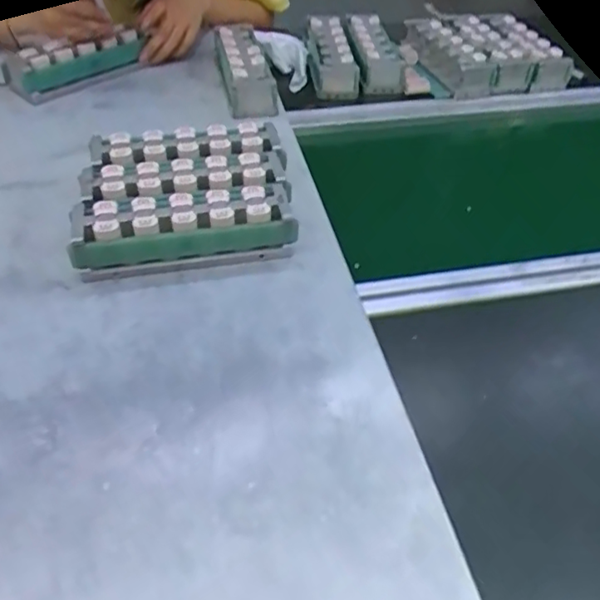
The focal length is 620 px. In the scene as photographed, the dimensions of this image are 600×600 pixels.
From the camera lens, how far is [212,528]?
0.388m

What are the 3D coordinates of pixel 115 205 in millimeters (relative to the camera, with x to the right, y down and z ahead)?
(-168, -86, 563)

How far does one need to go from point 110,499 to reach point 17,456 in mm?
79

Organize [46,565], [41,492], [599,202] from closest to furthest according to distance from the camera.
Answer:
1. [46,565]
2. [41,492]
3. [599,202]

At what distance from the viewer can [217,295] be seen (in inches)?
21.23

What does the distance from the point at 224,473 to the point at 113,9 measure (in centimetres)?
101.2

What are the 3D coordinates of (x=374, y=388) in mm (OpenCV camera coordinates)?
(58, 69, 478)

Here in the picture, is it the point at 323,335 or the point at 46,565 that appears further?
the point at 323,335

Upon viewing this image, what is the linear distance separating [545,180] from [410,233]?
0.263 m

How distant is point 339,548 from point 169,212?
0.330 m

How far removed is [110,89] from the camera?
2.948 feet

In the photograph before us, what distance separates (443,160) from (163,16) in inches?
18.69

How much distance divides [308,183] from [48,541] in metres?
0.441

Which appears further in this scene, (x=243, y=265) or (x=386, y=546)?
(x=243, y=265)

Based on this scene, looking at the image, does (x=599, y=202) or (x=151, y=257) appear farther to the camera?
(x=599, y=202)

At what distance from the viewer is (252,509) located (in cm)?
40.0

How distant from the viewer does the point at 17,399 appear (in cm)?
44.7

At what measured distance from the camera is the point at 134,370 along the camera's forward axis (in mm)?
479

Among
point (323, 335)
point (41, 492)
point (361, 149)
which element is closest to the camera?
point (41, 492)

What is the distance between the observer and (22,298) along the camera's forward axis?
521mm

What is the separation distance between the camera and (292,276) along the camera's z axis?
1.862ft

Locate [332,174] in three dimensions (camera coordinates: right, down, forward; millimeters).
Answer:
(46, -174, 856)

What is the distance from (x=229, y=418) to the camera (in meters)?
0.451
